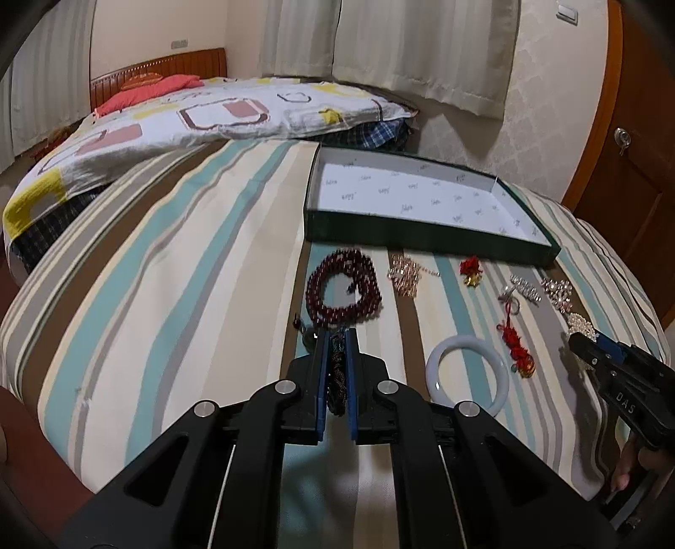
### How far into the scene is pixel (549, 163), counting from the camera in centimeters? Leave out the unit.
65.8

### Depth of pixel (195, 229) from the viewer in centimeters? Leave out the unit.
24.5

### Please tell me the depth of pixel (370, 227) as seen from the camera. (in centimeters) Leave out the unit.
23.9

